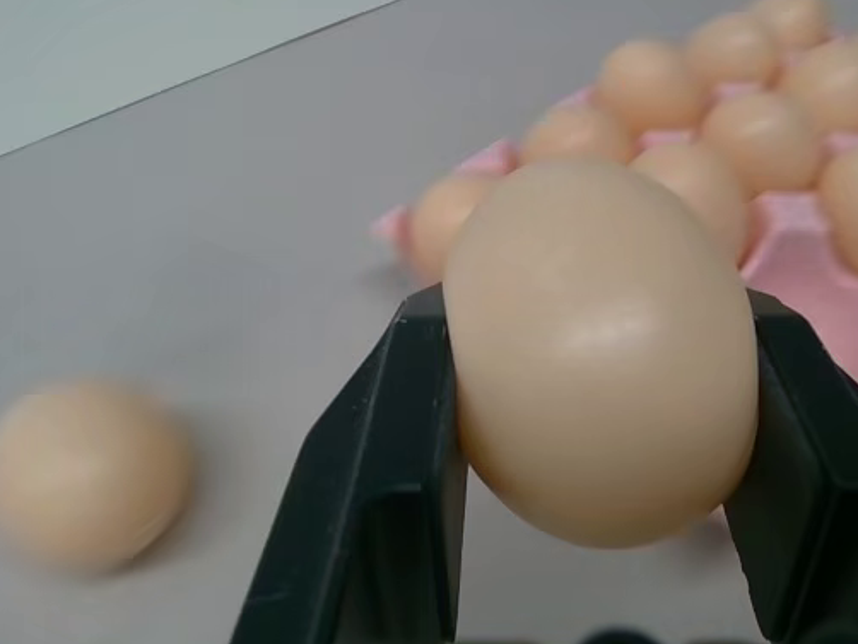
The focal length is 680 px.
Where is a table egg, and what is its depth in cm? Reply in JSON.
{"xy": [82, 474], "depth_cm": 13.9}
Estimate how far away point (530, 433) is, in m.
0.069
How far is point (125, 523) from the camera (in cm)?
14.2
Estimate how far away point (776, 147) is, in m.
0.205
